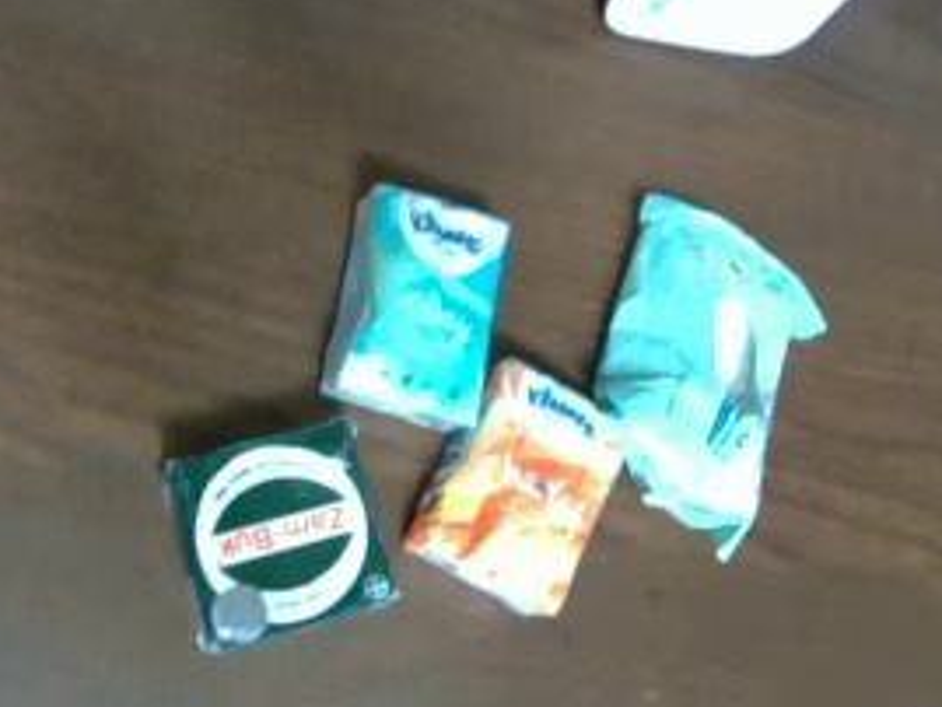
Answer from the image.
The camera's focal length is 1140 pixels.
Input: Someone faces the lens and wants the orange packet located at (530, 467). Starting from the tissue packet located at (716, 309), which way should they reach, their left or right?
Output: Right
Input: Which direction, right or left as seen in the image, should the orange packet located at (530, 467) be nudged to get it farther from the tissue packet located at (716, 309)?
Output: Left
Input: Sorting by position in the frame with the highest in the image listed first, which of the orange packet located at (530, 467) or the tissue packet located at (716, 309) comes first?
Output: The tissue packet
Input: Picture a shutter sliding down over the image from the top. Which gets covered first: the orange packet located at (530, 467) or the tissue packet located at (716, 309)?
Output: The tissue packet
